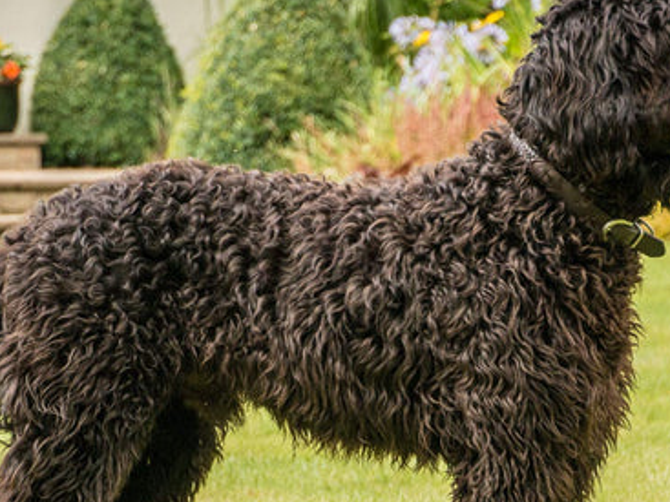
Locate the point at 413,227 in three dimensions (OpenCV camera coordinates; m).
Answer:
(0.19, -0.06, 3.75)

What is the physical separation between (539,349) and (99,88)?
1118 centimetres

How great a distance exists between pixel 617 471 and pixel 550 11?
2633mm

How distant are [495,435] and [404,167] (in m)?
7.09

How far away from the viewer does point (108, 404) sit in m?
3.74

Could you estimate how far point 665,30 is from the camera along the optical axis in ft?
11.7

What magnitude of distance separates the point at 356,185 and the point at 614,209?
0.69 metres

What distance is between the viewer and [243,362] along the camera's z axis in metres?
3.77

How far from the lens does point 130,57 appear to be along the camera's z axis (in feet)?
47.2

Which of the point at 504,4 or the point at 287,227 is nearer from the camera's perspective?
the point at 287,227

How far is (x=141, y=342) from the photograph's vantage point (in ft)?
12.3

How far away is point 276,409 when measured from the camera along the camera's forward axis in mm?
3829

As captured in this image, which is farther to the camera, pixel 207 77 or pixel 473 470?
pixel 207 77

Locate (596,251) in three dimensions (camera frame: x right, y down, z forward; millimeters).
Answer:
(621, 0, 3632)

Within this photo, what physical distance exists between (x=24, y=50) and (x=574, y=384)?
39.9 ft

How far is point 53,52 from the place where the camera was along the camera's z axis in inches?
567

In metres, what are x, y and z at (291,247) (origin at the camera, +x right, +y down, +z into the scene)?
(-0.11, -0.01, 3.77)

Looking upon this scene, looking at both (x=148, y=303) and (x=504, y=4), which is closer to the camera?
(x=148, y=303)

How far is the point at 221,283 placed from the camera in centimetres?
378

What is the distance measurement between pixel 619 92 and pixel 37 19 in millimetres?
12063

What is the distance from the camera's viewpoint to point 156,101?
14437 mm
